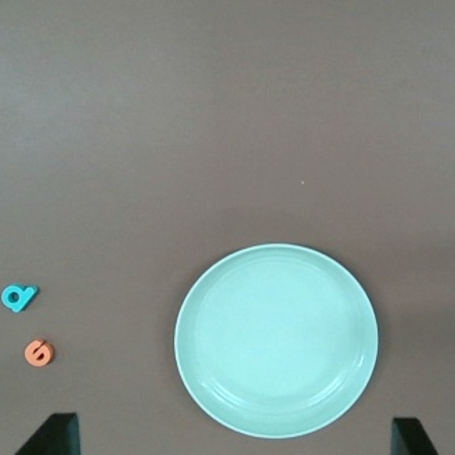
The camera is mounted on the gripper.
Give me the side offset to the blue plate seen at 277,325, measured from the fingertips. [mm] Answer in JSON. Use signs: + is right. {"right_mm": 16}
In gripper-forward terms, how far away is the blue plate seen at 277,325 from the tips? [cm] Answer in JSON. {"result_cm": 36.9}
